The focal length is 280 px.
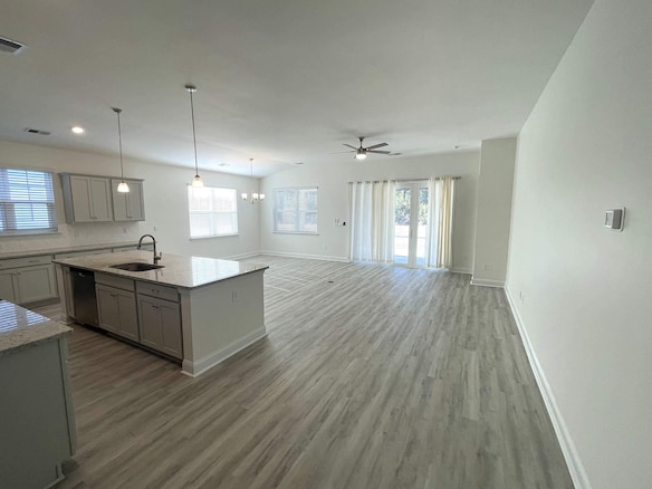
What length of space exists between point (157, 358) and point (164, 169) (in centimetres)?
552

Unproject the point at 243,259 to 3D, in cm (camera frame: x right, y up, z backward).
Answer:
(-266, -48, -905)

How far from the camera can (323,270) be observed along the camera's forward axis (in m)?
7.36

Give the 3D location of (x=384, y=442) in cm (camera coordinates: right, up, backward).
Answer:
(39, -135, -195)

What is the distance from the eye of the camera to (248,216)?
9.40 metres

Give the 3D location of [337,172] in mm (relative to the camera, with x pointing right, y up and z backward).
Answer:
(323, 2137, -8461)

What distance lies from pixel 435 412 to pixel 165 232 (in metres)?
7.00

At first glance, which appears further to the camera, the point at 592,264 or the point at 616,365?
the point at 592,264

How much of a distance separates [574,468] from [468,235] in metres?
5.87

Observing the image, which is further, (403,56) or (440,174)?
(440,174)

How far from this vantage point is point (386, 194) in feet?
25.5

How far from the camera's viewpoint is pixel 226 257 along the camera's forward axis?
866 cm

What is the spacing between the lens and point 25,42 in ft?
7.88

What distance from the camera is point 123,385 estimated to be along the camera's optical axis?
2.51 m

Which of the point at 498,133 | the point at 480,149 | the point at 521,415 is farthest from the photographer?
the point at 480,149

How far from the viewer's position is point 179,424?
206 cm

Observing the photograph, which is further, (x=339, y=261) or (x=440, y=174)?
(x=339, y=261)

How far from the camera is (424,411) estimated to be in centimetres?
226

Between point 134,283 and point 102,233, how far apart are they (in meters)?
3.81

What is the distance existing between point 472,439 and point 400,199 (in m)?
6.33

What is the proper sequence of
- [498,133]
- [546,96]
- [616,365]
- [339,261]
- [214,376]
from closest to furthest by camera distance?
[616,365] → [214,376] → [546,96] → [498,133] → [339,261]

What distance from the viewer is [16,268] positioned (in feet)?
14.0

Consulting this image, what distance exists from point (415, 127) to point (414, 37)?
100 inches
